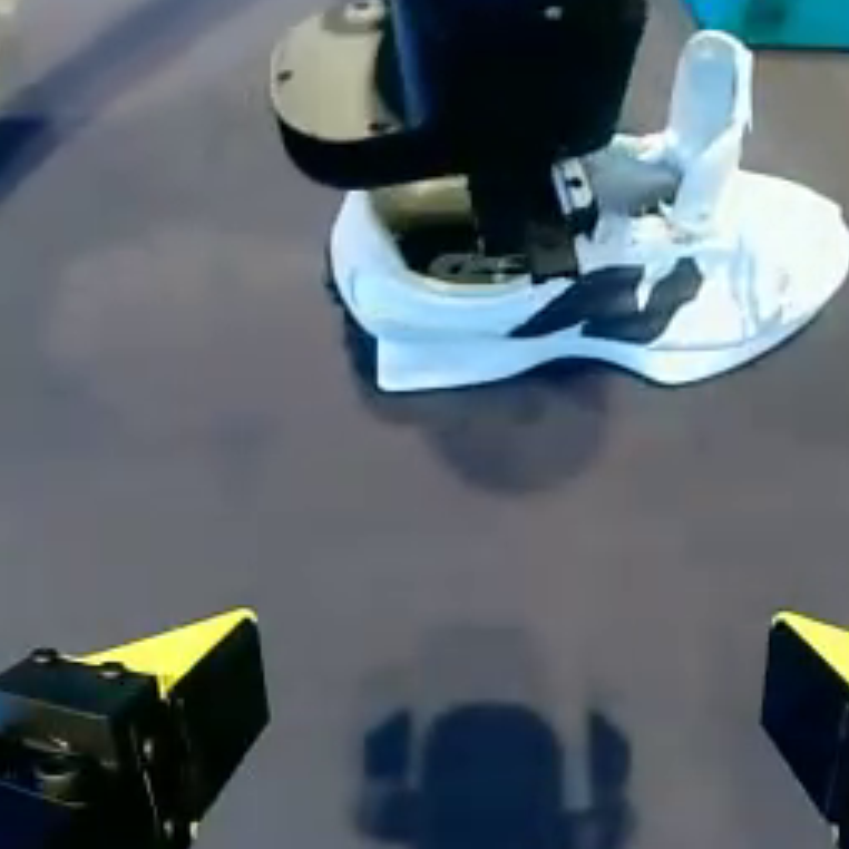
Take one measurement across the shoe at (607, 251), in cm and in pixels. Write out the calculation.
True span ~ 23.6 cm
Edge pixels: (374, 360), (768, 177)
Span in the image = sqrt((768 - 374)**2 + (360 - 177)**2) = 434 px
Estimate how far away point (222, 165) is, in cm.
43.6
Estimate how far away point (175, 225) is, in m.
0.415
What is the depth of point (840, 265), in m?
0.369
